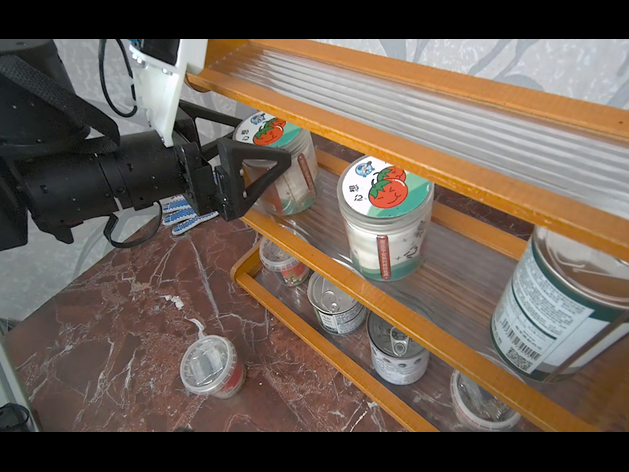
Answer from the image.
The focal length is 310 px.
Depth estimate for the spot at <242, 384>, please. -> Depth: 43.5 cm.
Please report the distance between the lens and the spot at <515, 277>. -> It's 20.0 cm away.
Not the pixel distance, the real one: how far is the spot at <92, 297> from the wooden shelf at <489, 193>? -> approx 67.6 cm
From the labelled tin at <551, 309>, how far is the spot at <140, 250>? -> Looks like 68.3 cm.
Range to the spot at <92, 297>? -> About 60.7 cm.
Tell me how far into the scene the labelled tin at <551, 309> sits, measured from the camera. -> 16.7 cm from the camera.
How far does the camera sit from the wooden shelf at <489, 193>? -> Roughly 17.1 cm.
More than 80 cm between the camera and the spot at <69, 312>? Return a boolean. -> False
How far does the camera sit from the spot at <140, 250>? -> Close to 65.6 cm.
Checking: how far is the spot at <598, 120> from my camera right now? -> 18.8 cm from the camera.
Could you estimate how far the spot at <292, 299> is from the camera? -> About 50.5 cm.
